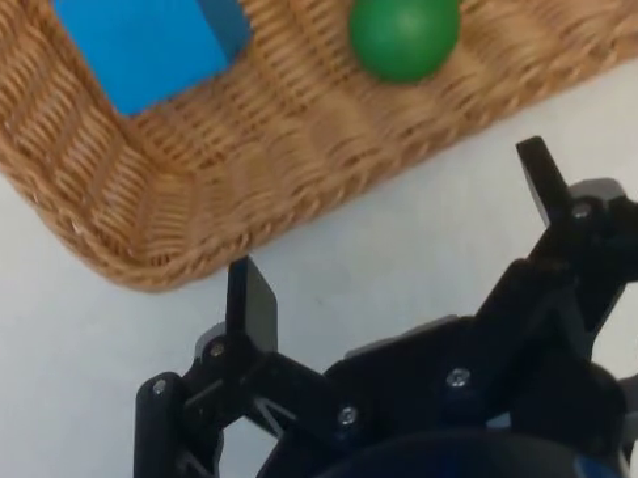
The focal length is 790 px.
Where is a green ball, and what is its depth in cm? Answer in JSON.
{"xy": [404, 39], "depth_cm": 31.0}
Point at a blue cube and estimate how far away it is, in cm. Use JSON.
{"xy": [148, 49], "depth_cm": 29.0}
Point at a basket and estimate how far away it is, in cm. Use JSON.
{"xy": [163, 195], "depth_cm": 37.6}
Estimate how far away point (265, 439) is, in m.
0.490
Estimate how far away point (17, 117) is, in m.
0.333
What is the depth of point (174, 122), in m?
0.366
